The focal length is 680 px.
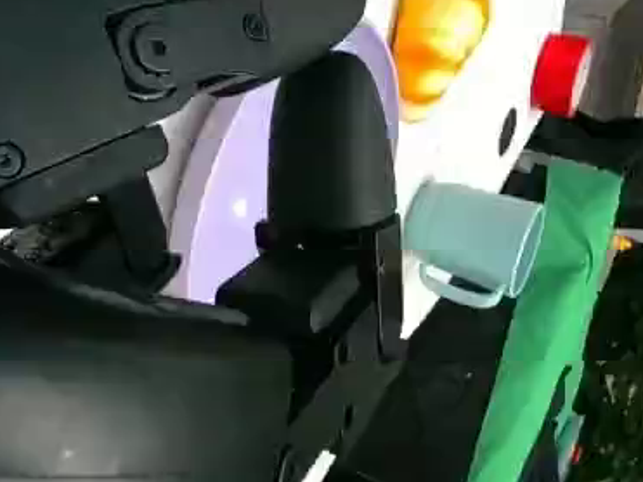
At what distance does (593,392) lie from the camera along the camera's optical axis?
13.628 feet

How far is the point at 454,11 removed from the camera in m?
0.41

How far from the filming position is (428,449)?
0.90m

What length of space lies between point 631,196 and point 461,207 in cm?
106.7

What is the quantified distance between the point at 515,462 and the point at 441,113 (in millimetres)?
581

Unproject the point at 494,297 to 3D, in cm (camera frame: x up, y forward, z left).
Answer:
(-4.3, 52.9, -13.2)

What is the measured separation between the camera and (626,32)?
2204 mm

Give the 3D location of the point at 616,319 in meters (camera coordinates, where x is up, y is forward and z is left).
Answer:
(-0.474, 4.175, -1.777)

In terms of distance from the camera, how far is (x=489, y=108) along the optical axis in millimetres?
663

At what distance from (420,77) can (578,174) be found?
0.87m

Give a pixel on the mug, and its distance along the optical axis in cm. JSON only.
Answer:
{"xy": [474, 245], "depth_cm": 52.8}

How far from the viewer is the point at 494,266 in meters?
0.52

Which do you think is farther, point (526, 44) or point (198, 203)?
point (526, 44)

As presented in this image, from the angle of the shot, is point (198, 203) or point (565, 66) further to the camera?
point (565, 66)

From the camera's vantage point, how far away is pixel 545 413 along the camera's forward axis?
1.01 m

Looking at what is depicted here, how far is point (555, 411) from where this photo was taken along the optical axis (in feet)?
3.98

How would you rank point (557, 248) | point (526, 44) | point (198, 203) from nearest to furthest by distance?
point (198, 203), point (526, 44), point (557, 248)

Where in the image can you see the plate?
(214, 177)

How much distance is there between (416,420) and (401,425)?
0.02m
